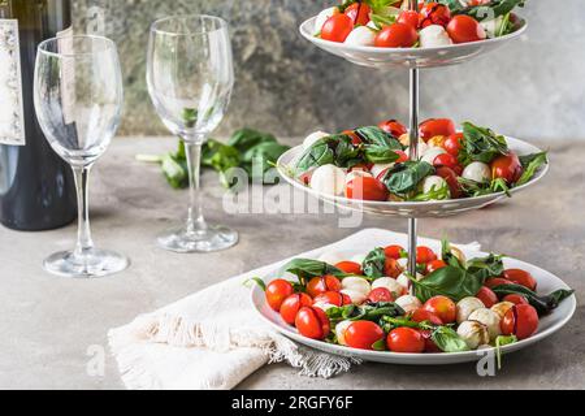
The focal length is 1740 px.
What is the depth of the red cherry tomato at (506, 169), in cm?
138.6
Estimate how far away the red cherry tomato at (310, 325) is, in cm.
139.4
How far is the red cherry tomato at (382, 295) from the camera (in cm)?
143.4
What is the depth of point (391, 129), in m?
1.475
